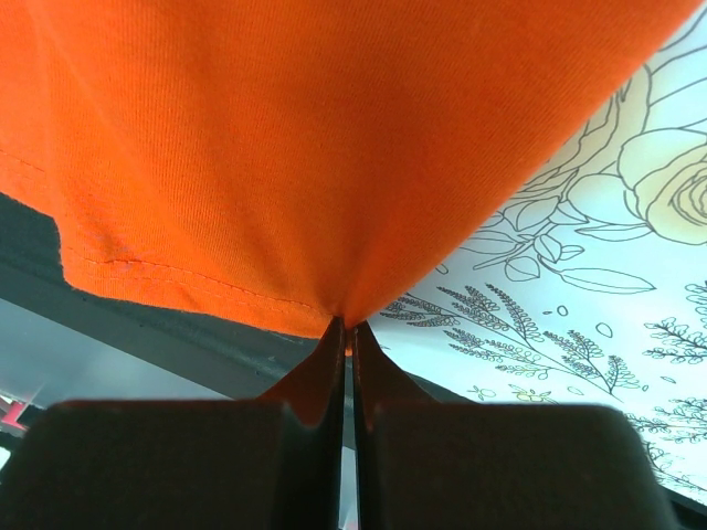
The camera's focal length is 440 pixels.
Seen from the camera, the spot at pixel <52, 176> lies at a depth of 110 millimetres.
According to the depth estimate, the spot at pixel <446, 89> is 73 millimetres from the camera.
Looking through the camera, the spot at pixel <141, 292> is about 130 millimetres away.
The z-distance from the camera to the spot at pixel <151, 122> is 91 millimetres.
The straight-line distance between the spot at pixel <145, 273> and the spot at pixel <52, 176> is 34 millimetres.
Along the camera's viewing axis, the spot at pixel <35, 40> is 92 millimetres out.
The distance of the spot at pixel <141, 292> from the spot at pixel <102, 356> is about 183 millimetres.
